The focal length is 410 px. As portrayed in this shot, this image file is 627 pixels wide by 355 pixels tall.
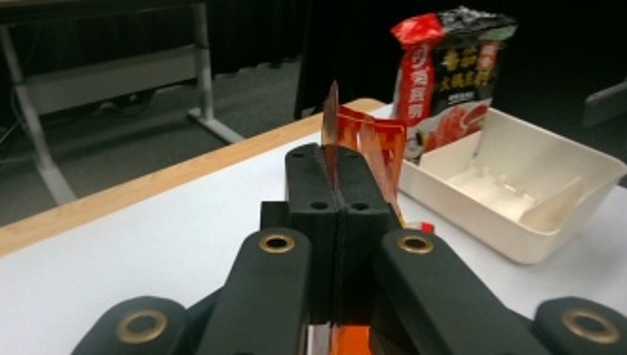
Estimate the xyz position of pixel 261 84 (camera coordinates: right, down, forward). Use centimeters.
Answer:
(-33.2, -58.2, 261.0)

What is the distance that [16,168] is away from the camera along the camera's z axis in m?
1.65

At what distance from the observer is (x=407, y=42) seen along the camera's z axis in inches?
17.53

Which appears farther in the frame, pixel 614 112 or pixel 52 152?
pixel 52 152

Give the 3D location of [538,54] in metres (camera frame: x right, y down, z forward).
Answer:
(0.556, -0.305, 1.060)

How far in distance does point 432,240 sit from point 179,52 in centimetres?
198.2

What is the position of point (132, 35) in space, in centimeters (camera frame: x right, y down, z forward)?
(-90.9, -71.2, 205.0)

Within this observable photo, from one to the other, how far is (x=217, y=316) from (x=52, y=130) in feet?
7.46

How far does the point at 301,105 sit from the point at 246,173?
128.9 cm

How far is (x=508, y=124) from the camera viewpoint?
0.54m

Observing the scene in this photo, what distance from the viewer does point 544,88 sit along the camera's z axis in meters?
1.06

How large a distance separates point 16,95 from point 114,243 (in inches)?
54.24

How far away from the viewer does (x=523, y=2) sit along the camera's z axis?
107.3 centimetres

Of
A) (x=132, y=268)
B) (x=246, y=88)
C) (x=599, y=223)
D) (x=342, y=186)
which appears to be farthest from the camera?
(x=246, y=88)

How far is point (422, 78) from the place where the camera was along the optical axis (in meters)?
0.49

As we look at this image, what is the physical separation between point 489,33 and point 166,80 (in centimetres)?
167.6

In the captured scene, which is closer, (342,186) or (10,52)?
(342,186)

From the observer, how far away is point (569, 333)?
0.06 metres

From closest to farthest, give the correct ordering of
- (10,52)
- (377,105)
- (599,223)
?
(599,223) → (377,105) → (10,52)

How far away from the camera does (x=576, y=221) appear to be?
0.44m

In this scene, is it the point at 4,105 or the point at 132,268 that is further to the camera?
the point at 4,105

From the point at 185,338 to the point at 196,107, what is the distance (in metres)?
2.33

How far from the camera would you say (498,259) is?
44.7cm
